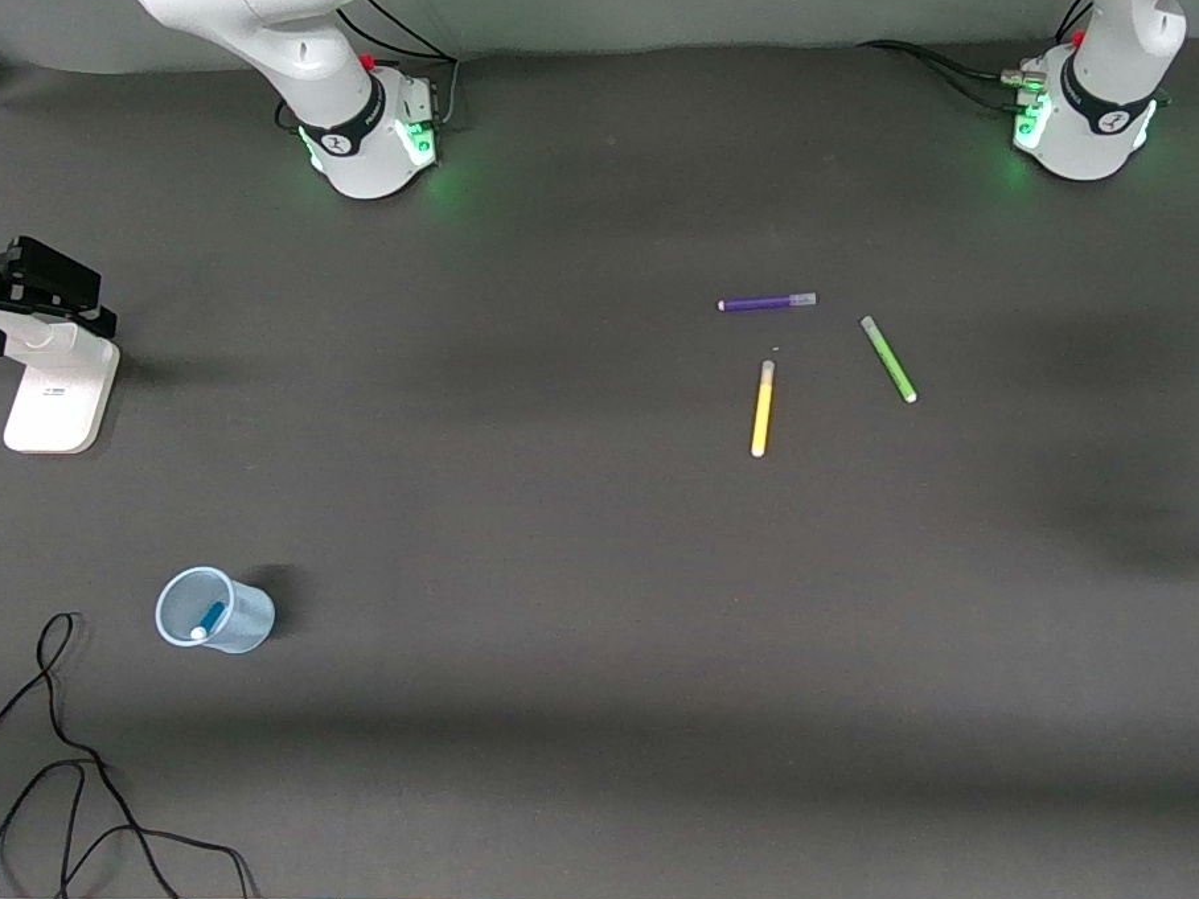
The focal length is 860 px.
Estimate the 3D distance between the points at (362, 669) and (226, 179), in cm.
78.1
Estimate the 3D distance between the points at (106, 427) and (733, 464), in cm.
84.4
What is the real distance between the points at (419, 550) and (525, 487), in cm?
15.1
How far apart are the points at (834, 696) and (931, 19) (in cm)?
100.1
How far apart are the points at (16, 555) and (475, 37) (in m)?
0.968
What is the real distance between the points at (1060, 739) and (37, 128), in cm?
170.1
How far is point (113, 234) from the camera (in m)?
1.267
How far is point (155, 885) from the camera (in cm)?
95.8
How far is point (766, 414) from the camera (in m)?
1.114
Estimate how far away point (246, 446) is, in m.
1.138
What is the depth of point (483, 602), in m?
1.052
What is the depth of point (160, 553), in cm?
109.0
